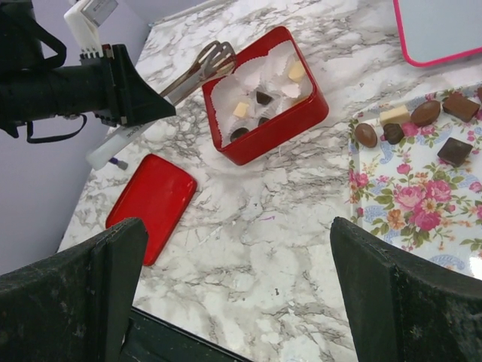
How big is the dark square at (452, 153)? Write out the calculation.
True size ~ 2.8 cm
Opposite edges: (448, 163), (460, 141)
Apparent size = sqrt((460 - 448)**2 + (163 - 141)**2) = 25 px
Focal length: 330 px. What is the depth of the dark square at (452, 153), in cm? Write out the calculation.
Depth = focal length * true size / apparent size = 330 * 2.8 / 25 = 37.0 cm
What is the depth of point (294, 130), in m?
0.514
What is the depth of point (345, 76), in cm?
51.6
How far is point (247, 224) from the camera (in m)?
0.509
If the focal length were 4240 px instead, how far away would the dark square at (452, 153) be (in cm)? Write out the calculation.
Depth = focal length * true size / apparent size = 4240 * 2.8 / 25 = 474.9 cm
